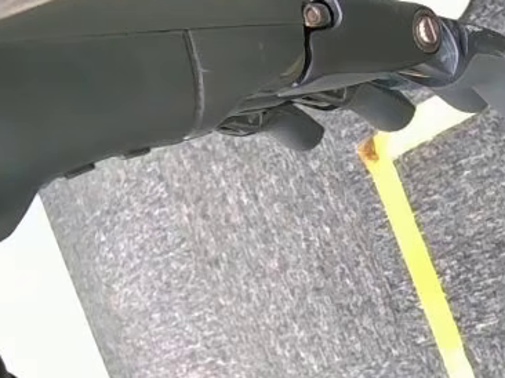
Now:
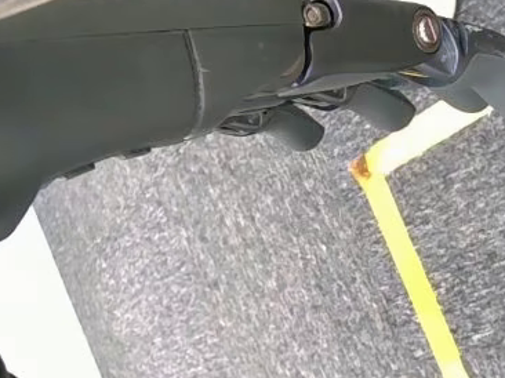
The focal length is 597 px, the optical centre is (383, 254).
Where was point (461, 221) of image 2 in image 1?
[469, 209]
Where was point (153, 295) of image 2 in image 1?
[153, 271]
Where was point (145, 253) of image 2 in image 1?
[145, 227]
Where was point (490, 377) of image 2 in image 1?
[492, 366]
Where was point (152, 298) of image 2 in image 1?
[151, 273]
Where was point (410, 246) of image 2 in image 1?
[416, 232]
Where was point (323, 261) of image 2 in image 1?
[327, 243]
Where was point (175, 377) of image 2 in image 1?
[173, 353]
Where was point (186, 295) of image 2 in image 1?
[186, 272]
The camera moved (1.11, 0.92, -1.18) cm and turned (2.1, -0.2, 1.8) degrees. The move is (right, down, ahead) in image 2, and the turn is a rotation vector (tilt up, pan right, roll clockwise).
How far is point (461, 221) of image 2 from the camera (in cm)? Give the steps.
Match in image 1: (469, 209)
Lens distortion: small
With the camera's turn undone = (469, 209) rotated by (-2.1, 0.2, -1.8) degrees = (470, 228)
Parallax in x = 470 - 461 = 9 px, too small to triangulate
Depth by eye ~ 78.8 cm
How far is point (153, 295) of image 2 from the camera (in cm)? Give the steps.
Match in image 1: (153, 271)
Lens distortion: small
With the camera's turn undone = (153, 271) rotated by (-2.1, 0.2, -1.8) degrees = (156, 300)
Parallax in y = 300 - 295 = 5 px, too small to triangulate
Depth by eye ~ 138.2 cm
